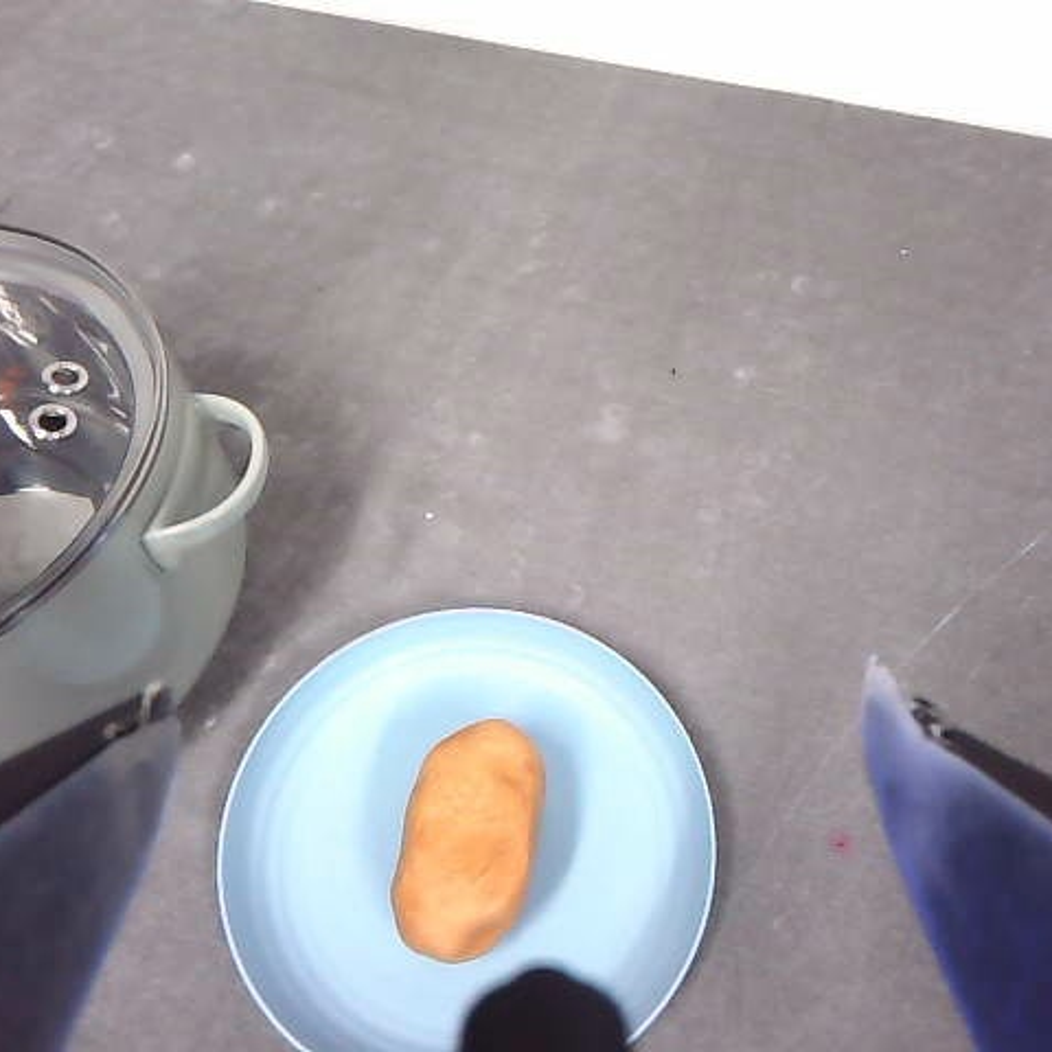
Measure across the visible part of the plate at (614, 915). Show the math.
True span ≈ 19.9 cm
Edges: (219, 847), (711, 812)
Span in the image = √((711 − 219)² + (847 − 812)²) = 493 px
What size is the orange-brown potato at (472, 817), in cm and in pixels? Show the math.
True span ≈ 9.0 cm
Edges: (446, 961), (491, 720)
Span in the image = √((491 − 446)² + (961 − 720)²) = 245 px
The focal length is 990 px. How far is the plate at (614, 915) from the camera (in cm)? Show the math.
Distance = focal length × true span ÷ span in the image = 990 × 19.9 ÷ 493 = 40.0 cm
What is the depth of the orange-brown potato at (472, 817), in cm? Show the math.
Distance = focal length × true span ÷ span in the image = 990 × 9.0 ÷ 245 = 36.4 cm
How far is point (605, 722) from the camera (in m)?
0.444
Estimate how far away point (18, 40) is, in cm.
76.4
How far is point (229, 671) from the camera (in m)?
0.466
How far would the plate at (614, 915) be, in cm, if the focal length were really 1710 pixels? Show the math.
Distance = focal length × true span ÷ span in the image = 1710 × 19.9 ÷ 493 = 69.0 cm
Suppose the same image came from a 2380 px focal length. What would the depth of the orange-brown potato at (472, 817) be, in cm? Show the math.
Distance = focal length × true span ÷ span in the image = 2380 × 9.0 ÷ 245 = 87.4 cm
